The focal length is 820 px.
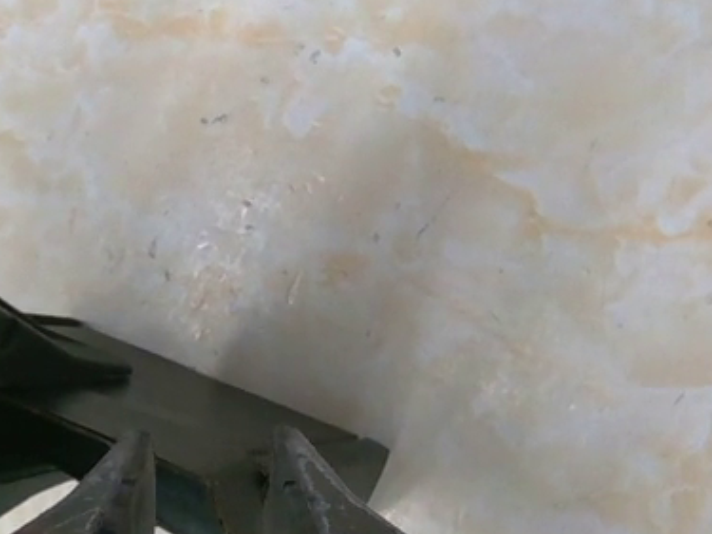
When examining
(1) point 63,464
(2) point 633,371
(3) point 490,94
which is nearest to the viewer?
(1) point 63,464

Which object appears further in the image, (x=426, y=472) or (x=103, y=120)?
(x=103, y=120)

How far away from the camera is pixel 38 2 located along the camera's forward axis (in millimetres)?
329

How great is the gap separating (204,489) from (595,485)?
11.9 centimetres

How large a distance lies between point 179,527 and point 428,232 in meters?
0.125

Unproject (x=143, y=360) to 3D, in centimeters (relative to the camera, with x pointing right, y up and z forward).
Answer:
(-7.1, -3.1, 26.7)

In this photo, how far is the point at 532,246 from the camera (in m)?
0.255

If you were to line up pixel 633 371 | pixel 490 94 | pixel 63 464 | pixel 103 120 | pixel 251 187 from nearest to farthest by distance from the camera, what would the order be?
pixel 63 464
pixel 633 371
pixel 490 94
pixel 251 187
pixel 103 120

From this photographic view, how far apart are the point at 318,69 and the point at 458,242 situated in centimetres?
7.8

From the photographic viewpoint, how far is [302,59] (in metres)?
0.288

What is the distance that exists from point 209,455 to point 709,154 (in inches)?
6.29

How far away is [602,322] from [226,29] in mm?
163

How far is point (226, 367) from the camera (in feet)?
0.915

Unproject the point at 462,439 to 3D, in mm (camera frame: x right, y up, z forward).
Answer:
(31, -52, 252)

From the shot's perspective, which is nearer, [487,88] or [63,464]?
[63,464]

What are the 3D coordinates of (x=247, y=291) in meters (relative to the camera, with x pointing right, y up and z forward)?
(-0.038, -0.009, 0.281)

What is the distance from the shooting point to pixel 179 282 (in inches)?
11.39

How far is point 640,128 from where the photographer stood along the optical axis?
0.823 ft

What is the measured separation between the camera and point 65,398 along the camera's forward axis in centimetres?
19.6

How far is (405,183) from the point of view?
0.270 m

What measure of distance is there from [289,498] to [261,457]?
0.090 meters

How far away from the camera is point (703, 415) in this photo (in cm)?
23.4

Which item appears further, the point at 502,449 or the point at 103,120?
the point at 103,120
